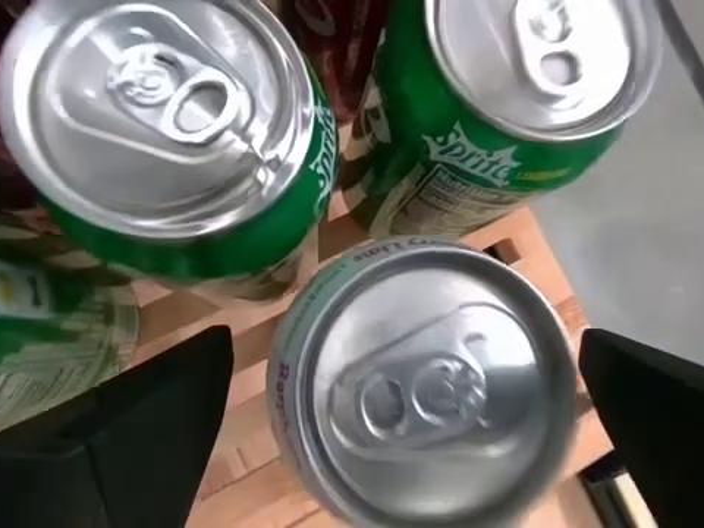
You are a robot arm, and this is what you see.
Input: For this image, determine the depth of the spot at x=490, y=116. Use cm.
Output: Roughly 10 centimetres.
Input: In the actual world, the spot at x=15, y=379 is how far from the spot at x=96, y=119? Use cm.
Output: Roughly 6 centimetres.
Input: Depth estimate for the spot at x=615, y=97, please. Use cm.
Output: 10 centimetres.
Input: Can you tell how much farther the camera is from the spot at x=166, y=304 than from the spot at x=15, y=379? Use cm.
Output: The gap is 9 centimetres.
